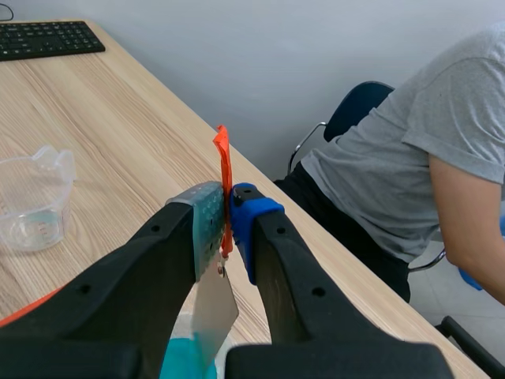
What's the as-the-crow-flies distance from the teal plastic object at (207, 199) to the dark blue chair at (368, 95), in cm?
Approx. 84.9 centimetres.
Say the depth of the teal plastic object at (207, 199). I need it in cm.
Approx. 11.2 centimetres.
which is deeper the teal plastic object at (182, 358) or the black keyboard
The black keyboard.
